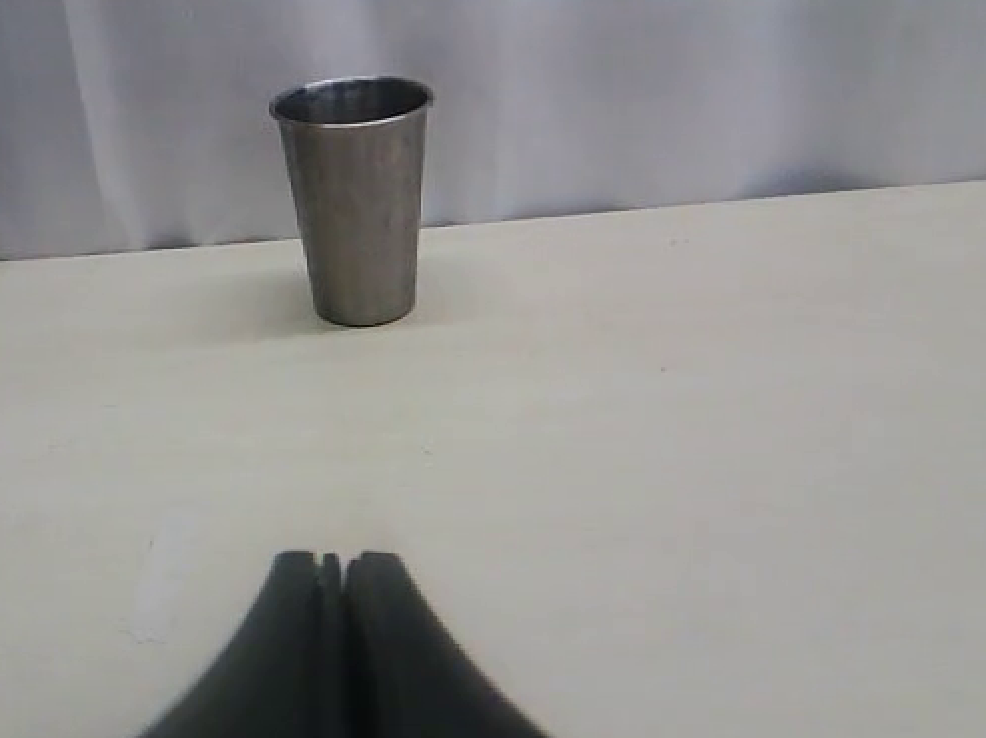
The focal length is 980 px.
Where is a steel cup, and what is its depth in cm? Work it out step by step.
Pixel: (360, 196)
Opposite edges: (351, 76), (351, 326)
Size in pixels = 326 − 76 = 250 px
Real size ≈ 14.3 cm
Depth = focal length × real size / size in pixels = 980 × 14.3 / 250 = 56.1 cm
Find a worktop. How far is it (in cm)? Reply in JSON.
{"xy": [715, 473], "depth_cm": 43.1}
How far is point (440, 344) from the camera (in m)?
0.552
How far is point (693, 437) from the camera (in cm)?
45.6
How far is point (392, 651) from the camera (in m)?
0.090
